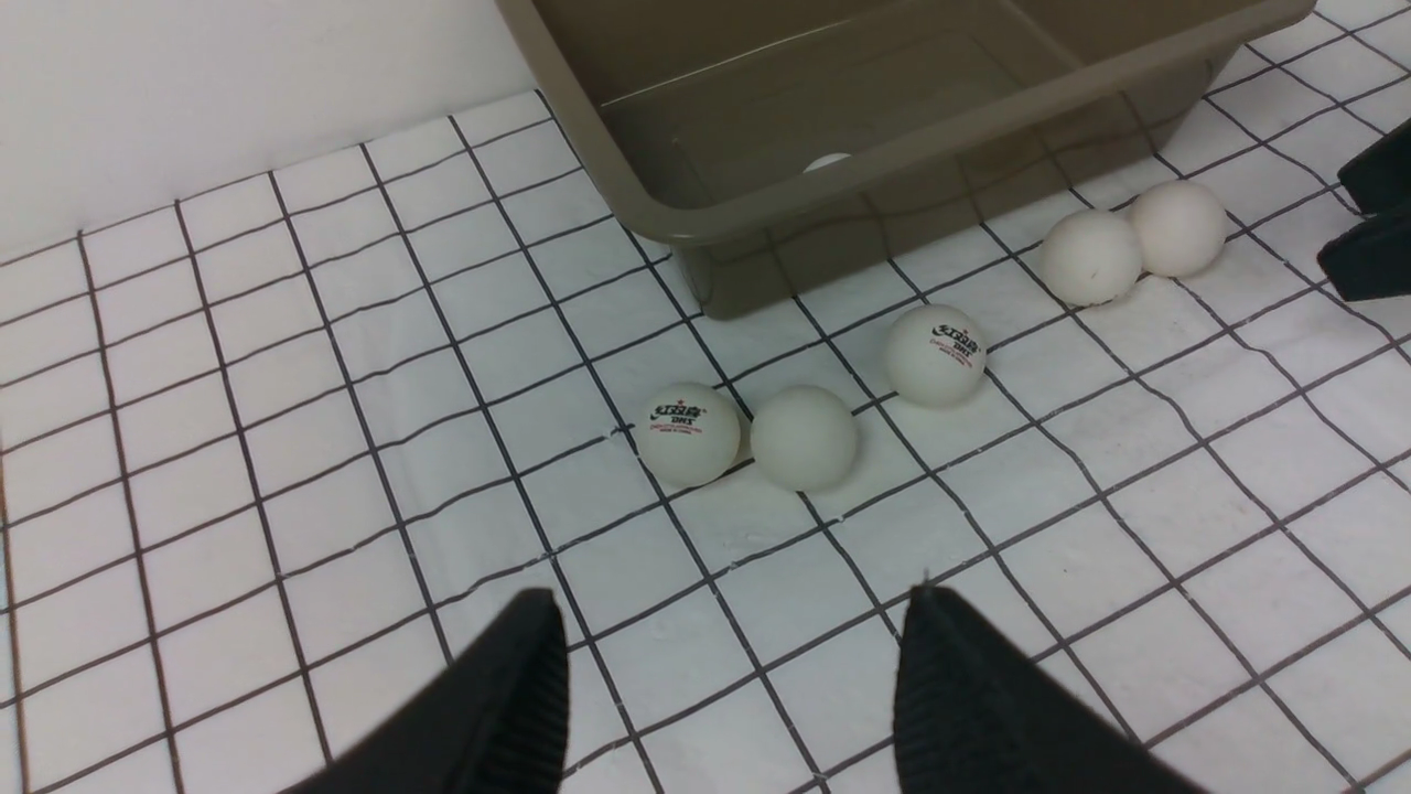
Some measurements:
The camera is 12.9 in above the work surface.
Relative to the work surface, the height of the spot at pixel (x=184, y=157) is 0.7 in.
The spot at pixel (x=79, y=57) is 3.1 in above the work surface.
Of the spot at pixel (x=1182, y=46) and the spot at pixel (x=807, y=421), the spot at pixel (x=807, y=421) is lower.
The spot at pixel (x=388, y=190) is 0.0 in above the work surface.
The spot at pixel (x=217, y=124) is 1.2 in above the work surface.
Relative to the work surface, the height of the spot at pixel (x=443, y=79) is 0.7 in.
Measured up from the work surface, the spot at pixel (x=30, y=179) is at 1.3 in.
